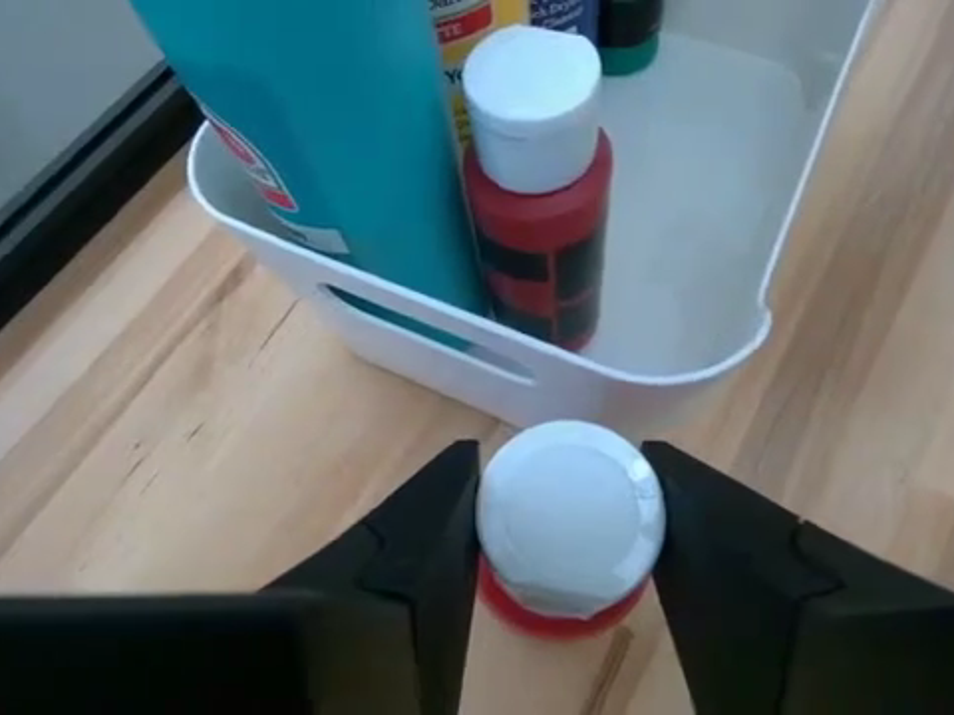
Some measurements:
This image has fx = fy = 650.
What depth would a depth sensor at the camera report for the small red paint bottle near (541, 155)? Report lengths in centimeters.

Around 12.5 centimeters

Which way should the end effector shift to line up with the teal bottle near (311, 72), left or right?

Left

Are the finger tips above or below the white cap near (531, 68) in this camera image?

Below

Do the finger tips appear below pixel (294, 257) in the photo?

Yes

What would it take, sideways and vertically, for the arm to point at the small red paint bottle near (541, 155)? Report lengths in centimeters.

0.3 centimeters to the left / 5.1 centimeters up

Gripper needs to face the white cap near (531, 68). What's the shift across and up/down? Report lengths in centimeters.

0.5 centimeters to the left / 6.6 centimeters up

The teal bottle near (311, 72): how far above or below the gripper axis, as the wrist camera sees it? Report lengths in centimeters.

6.5 centimeters up

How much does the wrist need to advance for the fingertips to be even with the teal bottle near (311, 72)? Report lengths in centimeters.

Around 2.1 centimeters

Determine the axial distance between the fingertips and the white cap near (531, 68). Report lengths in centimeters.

Around 3.7 centimeters

